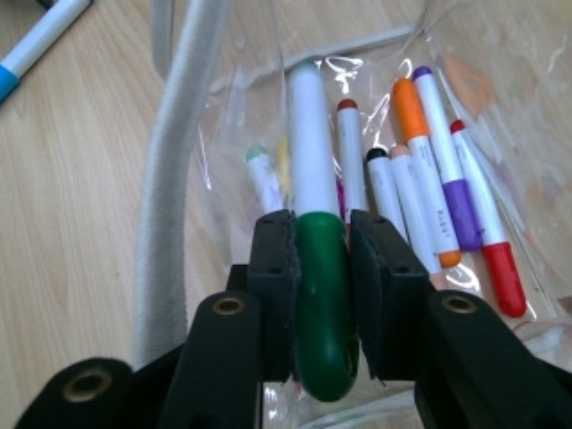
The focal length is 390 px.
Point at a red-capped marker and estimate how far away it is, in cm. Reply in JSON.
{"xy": [497, 247], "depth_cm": 24.8}
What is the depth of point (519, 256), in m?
0.261
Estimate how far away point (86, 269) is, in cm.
25.7
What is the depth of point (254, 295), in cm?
7.8
